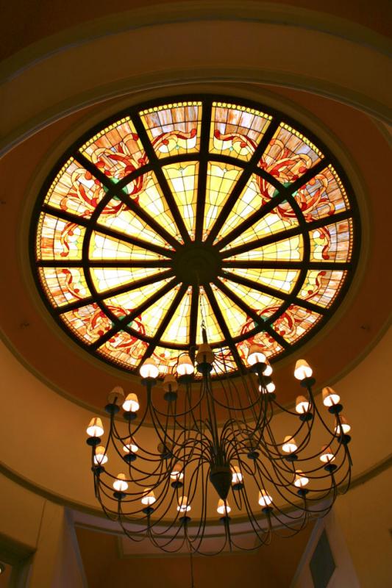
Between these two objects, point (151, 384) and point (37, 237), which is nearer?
point (151, 384)

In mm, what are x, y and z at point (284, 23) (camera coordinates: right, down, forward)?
(621, -1900, 3516)

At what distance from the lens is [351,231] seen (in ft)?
21.3

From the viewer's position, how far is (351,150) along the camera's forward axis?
575 cm

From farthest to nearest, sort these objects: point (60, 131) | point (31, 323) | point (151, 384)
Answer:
point (31, 323) > point (60, 131) > point (151, 384)

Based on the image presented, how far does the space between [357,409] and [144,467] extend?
10.9 feet

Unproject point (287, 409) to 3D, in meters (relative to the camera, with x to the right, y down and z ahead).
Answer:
(1.46, 1.82, 7.92)

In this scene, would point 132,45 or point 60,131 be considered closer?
point 132,45

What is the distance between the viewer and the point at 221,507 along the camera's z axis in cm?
516

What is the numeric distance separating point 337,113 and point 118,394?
3.78m

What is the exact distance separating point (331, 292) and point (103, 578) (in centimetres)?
605

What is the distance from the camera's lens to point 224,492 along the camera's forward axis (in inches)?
154

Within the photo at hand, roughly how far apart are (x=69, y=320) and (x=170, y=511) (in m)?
3.12

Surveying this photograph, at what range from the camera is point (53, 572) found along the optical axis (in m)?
5.99

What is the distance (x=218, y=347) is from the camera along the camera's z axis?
7.72 meters

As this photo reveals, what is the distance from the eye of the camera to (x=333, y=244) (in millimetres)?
6645

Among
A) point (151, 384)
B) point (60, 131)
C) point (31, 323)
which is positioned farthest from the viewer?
point (31, 323)

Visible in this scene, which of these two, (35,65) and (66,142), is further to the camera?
(66,142)

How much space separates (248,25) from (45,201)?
3.45m

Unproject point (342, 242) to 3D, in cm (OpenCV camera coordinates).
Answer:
(194, -69, 662)

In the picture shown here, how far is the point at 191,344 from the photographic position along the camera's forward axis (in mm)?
7500

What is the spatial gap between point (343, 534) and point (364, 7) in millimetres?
5809

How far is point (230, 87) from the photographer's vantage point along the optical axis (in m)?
5.45
